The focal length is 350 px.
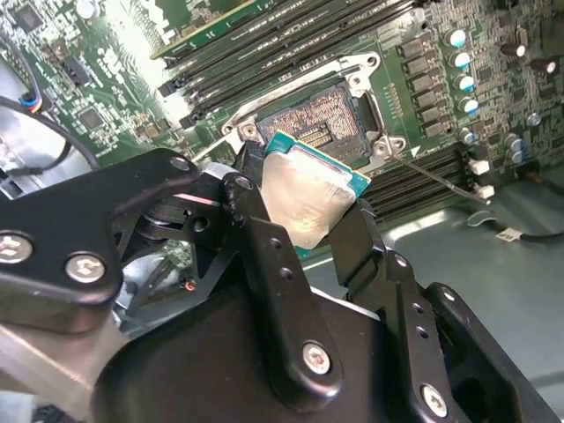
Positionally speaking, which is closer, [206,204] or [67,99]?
[206,204]

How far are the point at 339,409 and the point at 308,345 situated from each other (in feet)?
0.042

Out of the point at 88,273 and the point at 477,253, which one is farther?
the point at 477,253

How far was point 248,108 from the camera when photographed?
0.697 ft

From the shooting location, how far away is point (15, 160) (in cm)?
24.4

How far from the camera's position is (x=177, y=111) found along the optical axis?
215 millimetres

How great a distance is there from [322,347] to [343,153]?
177 mm

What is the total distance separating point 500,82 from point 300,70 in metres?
0.119

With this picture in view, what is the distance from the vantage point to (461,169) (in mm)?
231

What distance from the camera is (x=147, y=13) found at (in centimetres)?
18.7

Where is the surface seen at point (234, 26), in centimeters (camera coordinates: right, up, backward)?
(-2.4, 9.6, -18.2)

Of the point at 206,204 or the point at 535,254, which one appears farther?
the point at 535,254

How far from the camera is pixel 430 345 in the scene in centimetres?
8.2

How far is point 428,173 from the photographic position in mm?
233

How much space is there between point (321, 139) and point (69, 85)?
15.6 centimetres

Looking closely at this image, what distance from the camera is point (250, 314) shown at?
7.2 centimetres

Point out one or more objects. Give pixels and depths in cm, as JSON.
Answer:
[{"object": "cpu", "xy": [310, 195], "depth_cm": 14.4}]

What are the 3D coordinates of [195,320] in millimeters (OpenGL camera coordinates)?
(-16, -21, -65)
